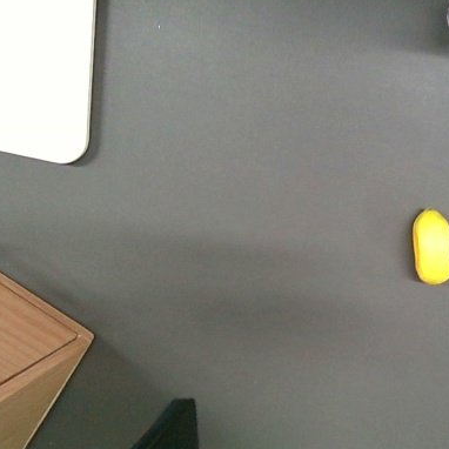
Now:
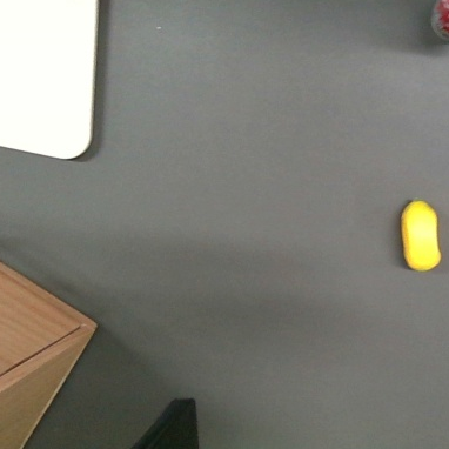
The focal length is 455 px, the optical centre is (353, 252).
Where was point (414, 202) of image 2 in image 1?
[426, 212]
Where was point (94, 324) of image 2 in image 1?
[91, 335]
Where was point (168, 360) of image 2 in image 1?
[168, 372]
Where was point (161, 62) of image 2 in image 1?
[162, 63]
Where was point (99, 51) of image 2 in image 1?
[97, 51]
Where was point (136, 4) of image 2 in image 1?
[136, 1]
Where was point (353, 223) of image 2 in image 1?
[361, 233]
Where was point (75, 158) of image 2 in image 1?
[72, 162]
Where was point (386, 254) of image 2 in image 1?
[395, 265]
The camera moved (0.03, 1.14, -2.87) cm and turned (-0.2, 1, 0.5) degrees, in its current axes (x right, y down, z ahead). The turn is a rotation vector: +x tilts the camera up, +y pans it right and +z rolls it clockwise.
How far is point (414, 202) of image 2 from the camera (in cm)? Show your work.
In image 1: (426, 212)
Lens distortion: small
Without the rotation = (426, 212) rotated by (0.2, -1, -0.5) degrees = (418, 210)
Parallax in y = 210 − 202 = 8 px, too small to triangulate
Depth ≈ 54.3 cm
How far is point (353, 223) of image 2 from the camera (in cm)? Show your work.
In image 1: (361, 233)
Lens distortion: small
Without the rotation = (361, 233) rotated by (0.2, -1, -0.5) degrees = (353, 231)
Parallax in y = 231 − 223 = 8 px, too small to triangulate
Depth ≈ 57.1 cm
